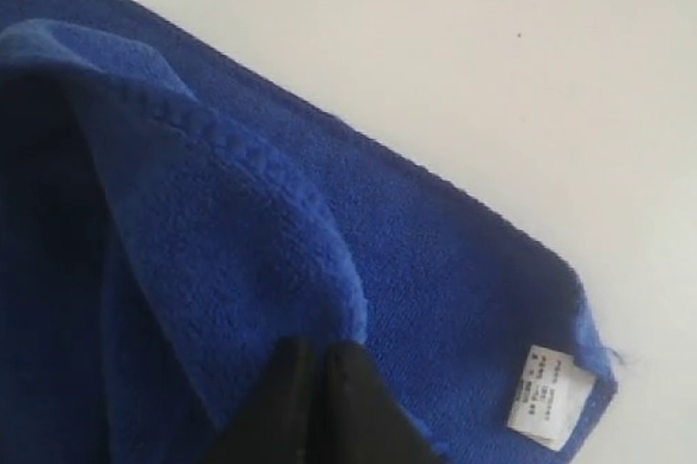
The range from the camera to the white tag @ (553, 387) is 8 inches.
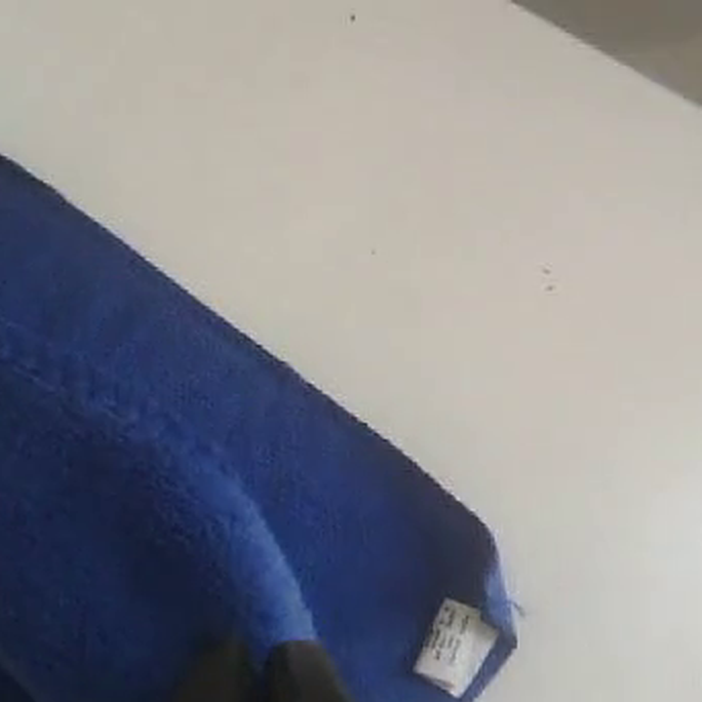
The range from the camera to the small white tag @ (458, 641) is 13 inches.
